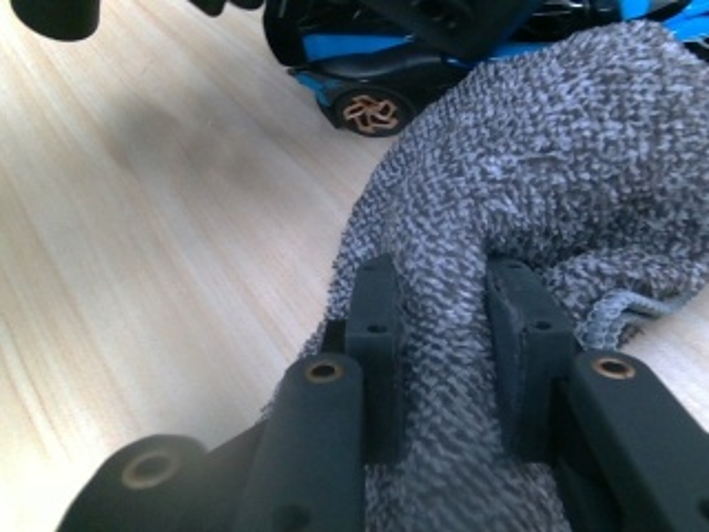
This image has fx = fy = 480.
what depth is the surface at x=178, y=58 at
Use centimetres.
Roughly 20.0 centimetres

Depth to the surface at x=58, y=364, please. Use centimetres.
Roughly 15.3 centimetres

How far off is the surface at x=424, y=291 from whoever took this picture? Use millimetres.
Roughly 79 millimetres

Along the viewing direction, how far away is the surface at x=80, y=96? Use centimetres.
Roughly 20.7 centimetres

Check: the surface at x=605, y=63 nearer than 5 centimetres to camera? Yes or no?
No

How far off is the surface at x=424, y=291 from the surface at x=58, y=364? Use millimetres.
Roughly 128 millimetres

